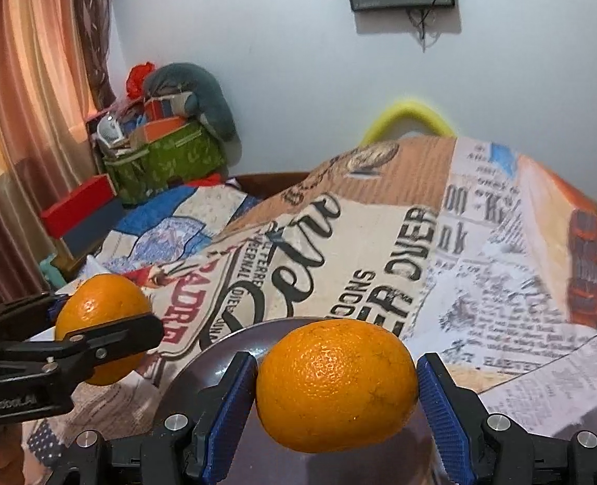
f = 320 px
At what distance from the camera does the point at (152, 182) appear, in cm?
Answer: It's about 145.2cm away.
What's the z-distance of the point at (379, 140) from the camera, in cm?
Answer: The depth is 130.9cm.
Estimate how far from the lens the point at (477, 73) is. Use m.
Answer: The depth is 0.978m.
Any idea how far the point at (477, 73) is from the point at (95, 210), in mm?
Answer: About 1463mm, straight-line.
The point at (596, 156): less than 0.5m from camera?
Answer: nope
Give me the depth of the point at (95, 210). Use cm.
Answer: About 94.8cm.
